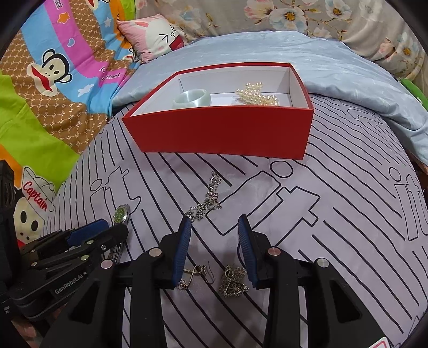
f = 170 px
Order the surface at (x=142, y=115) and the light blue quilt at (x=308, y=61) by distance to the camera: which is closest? Weighing the surface at (x=142, y=115) against the light blue quilt at (x=308, y=61) for camera distance, the nearer is the surface at (x=142, y=115).
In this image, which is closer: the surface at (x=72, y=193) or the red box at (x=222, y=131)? Comparing the surface at (x=72, y=193) and the red box at (x=222, y=131), the smaller distance from the camera belongs to the red box at (x=222, y=131).
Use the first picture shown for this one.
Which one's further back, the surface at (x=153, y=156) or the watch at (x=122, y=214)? Comparing how far the surface at (x=153, y=156) and the watch at (x=122, y=214) are from the camera, the farther is the surface at (x=153, y=156).
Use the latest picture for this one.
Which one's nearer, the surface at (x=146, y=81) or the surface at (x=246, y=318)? Between the surface at (x=146, y=81) and the surface at (x=246, y=318), the one closer to the camera is the surface at (x=246, y=318).
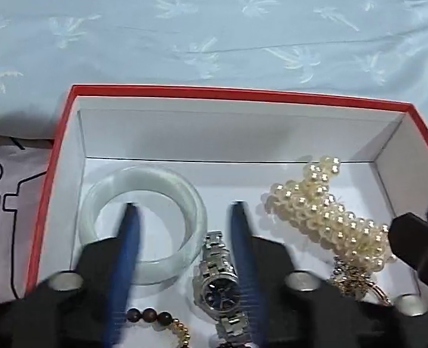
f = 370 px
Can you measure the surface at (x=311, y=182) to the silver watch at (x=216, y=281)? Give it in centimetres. The distance separating the surface at (x=311, y=182) and the silver watch at (x=216, y=281) is roughly 8.5 centimeters.
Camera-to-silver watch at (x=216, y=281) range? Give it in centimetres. The silver watch at (x=216, y=281) lies at roughly 19.0 centimeters from the camera.
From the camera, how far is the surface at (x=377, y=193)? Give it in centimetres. The range from the camera to the surface at (x=377, y=193) is 26.3 centimeters.
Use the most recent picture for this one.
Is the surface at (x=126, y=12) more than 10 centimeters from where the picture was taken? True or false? true
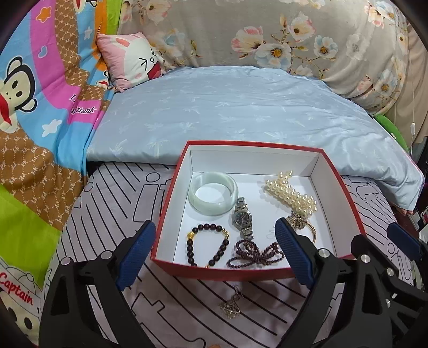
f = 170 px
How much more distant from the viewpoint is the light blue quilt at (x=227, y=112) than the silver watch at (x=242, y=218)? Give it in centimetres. From the viewpoint, the light blue quilt at (x=227, y=112) is farther than the silver watch at (x=242, y=218) by approximately 18.2 centimeters.
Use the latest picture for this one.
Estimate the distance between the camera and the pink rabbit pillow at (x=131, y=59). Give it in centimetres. From the look of it, the pink rabbit pillow at (x=131, y=59) is 56.7 centimeters from the camera.
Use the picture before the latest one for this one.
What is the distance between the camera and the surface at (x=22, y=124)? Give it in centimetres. The picture puts the surface at (x=22, y=124) at a depth of 21.4 centimeters.
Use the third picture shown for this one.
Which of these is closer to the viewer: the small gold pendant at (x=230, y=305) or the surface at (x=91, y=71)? In the depth comparison of the small gold pendant at (x=230, y=305) and the surface at (x=91, y=71), the closer one is the small gold pendant at (x=230, y=305).
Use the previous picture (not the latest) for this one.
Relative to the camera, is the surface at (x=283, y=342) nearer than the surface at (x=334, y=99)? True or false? true
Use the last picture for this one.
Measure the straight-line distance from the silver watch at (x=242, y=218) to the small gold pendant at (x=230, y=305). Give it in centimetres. The vector from the silver watch at (x=242, y=218) to the small gold pendant at (x=230, y=305) has a length of 11.2 centimeters.
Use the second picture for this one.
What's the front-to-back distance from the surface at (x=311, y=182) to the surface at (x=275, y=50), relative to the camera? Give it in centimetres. The depth gap between the surface at (x=311, y=182) and the farther surface at (x=275, y=50) is 6.4 centimeters.
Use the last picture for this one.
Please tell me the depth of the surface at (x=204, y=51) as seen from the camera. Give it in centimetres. The estimated depth of the surface at (x=204, y=51) from the camera is 76.3 centimeters.
